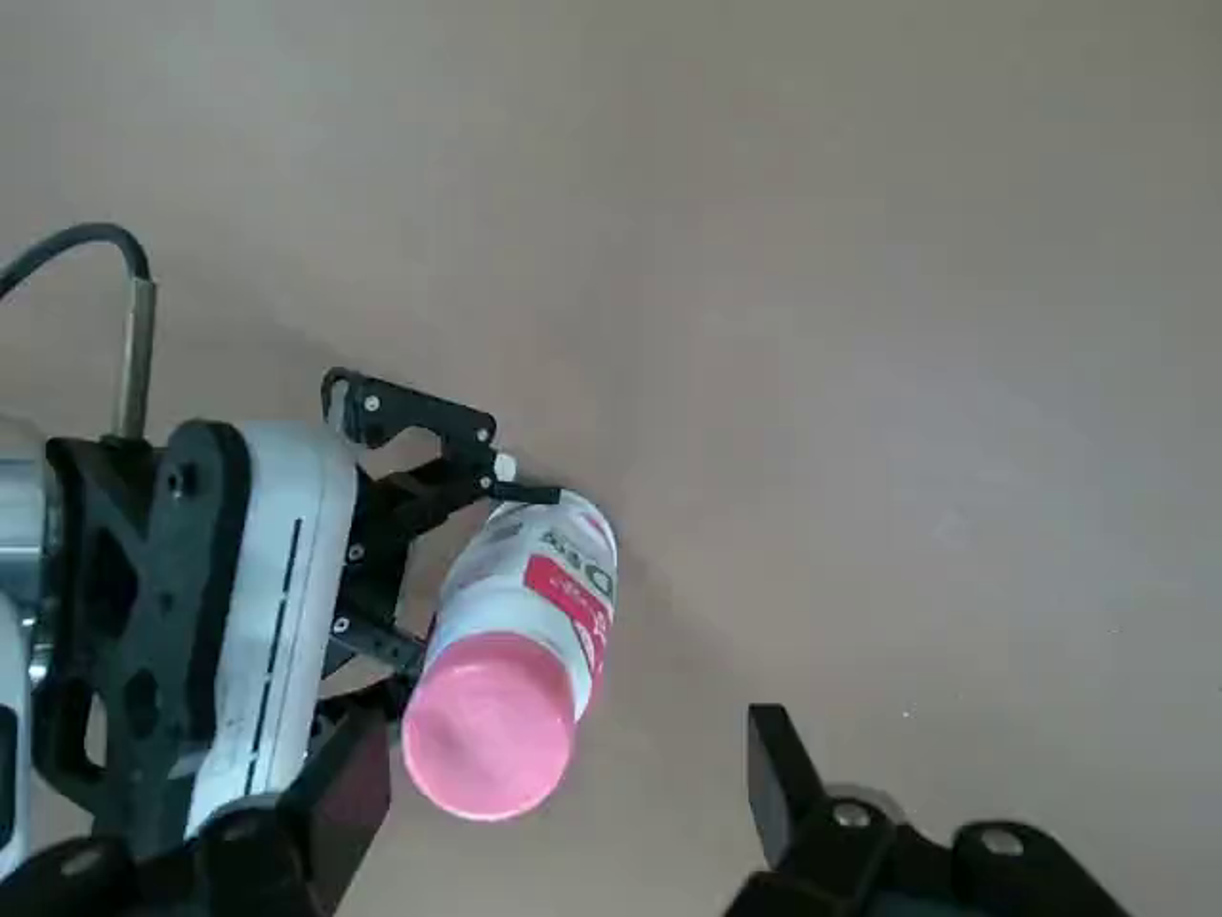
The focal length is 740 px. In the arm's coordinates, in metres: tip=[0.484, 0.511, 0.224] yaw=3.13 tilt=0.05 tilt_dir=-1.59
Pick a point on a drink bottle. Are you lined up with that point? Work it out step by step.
Drink bottle: at (545, 591)
Going straight down, the gripper lands at: (578, 685)
Error right in the picture ≈ -0.010 m
Error up in the picture ≈ 0.015 m
Picture right, in the arm's axes = (cos(yaw), sin(yaw)) = (cos(3.13), sin(3.13)) = (-1.000, 0.012)
Picture up, in the arm's axes = (-sin(yaw), cos(yaw)) = (-0.012, -1.000)
Move = error right × picture right + error up × picture up = -0.010 × (-1.000, 0.012) + 0.015 × (-0.012, -1.000) = (0.010, -0.015) m
Goal = tip + move = (0.484, 0.511) + (0.010, -0.015) = (0.494, 0.496) m
Length of the move = √(0.010² + (-0.015)²) = 0.018 m
Lined up (within 0.02 m)? 0.018 < 0.02, so yes
